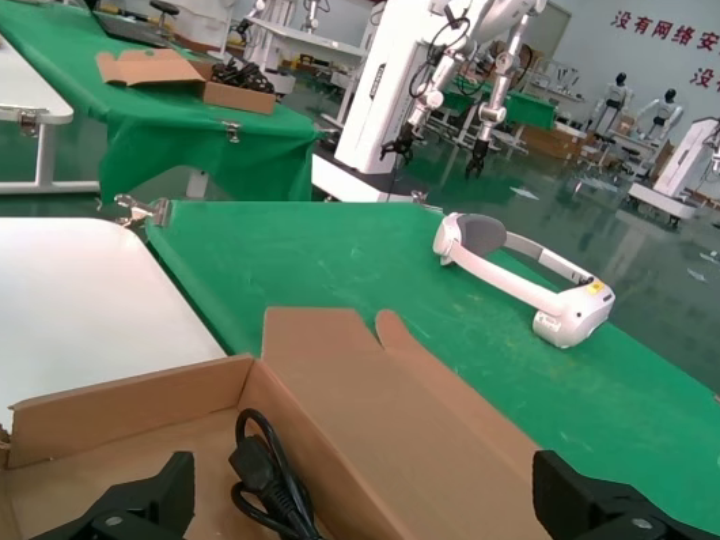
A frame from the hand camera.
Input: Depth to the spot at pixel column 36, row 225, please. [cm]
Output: ~56.7 centimetres
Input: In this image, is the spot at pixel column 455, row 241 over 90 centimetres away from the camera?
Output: nope
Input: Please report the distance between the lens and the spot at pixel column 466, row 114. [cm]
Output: ~610.4 centimetres
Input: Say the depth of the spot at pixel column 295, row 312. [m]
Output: ~0.475 metres
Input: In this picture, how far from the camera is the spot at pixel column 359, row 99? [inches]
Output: ~100.9 inches
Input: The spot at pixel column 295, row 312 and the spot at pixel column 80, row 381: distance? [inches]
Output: ~7.2 inches
